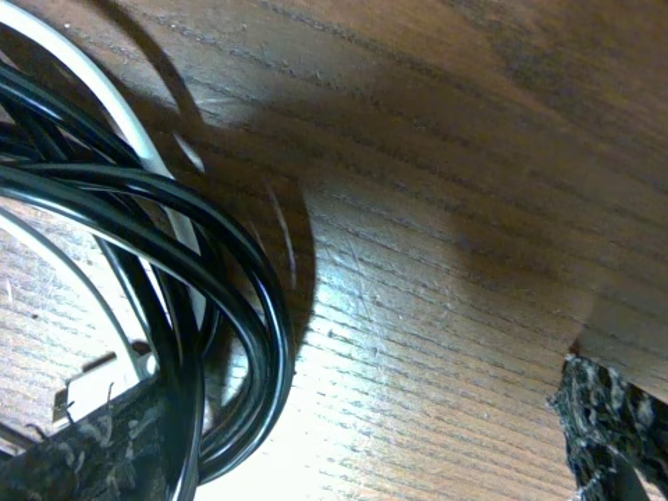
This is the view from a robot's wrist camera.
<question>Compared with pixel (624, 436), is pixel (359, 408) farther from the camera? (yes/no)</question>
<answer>Yes.</answer>
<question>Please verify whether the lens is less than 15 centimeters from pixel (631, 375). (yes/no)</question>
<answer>Yes.</answer>
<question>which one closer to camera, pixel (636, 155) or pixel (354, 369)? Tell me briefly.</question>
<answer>Pixel (636, 155) is closest.</answer>
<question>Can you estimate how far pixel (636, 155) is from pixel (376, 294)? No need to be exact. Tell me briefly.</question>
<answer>Roughly 5 centimeters.</answer>
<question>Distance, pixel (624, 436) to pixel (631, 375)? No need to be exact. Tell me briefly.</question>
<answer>Roughly 3 centimeters.</answer>
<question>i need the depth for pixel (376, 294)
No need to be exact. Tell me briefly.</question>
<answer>Pixel (376, 294) sits about 9 centimeters away.</answer>
